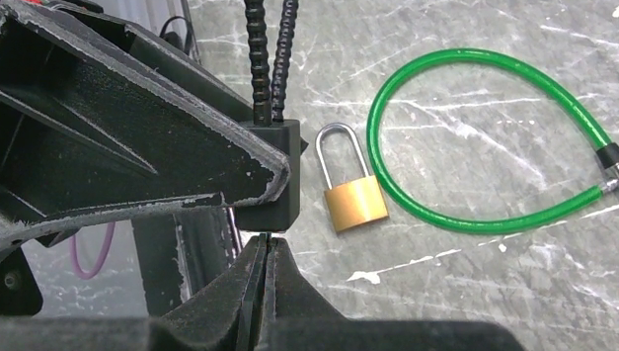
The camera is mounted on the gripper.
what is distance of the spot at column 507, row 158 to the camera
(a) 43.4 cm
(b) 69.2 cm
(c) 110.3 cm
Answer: a
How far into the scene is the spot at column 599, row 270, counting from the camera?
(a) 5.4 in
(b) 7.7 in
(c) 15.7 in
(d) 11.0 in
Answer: c
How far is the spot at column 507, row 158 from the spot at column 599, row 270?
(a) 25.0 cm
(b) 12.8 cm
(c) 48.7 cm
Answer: b
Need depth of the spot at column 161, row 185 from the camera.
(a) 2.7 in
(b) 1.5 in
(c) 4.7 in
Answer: c
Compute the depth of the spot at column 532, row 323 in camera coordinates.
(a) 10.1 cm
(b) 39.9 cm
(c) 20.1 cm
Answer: b
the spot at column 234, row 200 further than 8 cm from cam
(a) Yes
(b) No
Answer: a
